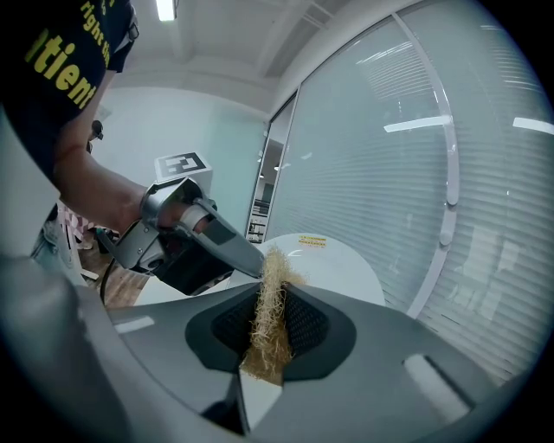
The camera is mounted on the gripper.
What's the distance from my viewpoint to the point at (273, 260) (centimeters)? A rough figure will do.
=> around 10cm
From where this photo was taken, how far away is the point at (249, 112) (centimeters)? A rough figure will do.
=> around 174cm
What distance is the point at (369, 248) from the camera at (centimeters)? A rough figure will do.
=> around 38cm
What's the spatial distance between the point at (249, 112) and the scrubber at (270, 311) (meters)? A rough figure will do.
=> around 2.45m
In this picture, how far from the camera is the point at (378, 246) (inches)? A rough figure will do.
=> around 14in
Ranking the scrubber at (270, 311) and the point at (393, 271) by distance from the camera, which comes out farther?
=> the point at (393, 271)
